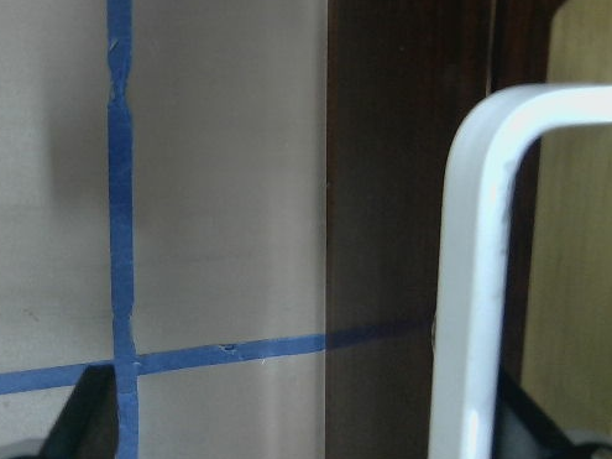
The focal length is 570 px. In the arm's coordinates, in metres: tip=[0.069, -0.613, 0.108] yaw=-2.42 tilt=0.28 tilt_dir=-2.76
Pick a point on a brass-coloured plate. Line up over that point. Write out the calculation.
Brass-coloured plate: at (586, 240)
Going straight down, the gripper lands at: (205, 246)
Gap right in the picture ≈ 0.055 m
Gap up in the picture ≈ 0.047 m
Picture right, in the arm's axes = (cos(yaw), sin(yaw)) = (cos(-2.42), sin(-2.42)) = (-0.751, -0.661)
Picture up, in the arm's axes = (-sin(yaw), cos(yaw)) = (0.661, -0.751)
Move = gap right × picture right + gap up × picture up = 0.055 × (-0.751, -0.661) + 0.047 × (0.661, -0.751) = (-0.010, -0.072) m
New position = tip + move = (0.069, -0.613) + (-0.010, -0.072) = (0.059, -0.685) m
Distance to move = √((-0.010)² + (-0.072)²) = 0.073 m
Lined up to begin with (within 0.02 m)? 0.073 ≥ 0.02, so no
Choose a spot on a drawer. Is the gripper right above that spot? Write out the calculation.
Drawer: at (406, 119)
Going straight down, the gripper lands at: (205, 246)
Gap right in the picture ≈ 0.059 m
Gap up in the picture ≈ 0.065 m
Picture right, in the arm's axes = (cos(yaw), sin(yaw)) = (cos(-2.42), sin(-2.42)) = (-0.751, -0.661)
Picture up, in the arm's axes = (-sin(yaw), cos(yaw)) = (0.661, -0.751)
Move = gap right × picture right + gap up × picture up = 0.059 × (-0.751, -0.661) + 0.065 × (0.661, -0.751) = (-0.001, -0.088) m
New position = tip + move = (0.069, -0.613) + (-0.001, -0.088) = (0.068, -0.701) m
Distance to move = √((-0.001)² + (-0.088)²) = 0.088 m
Lined up (within 0.02 m)? 0.088 ≥ 0.02, so no
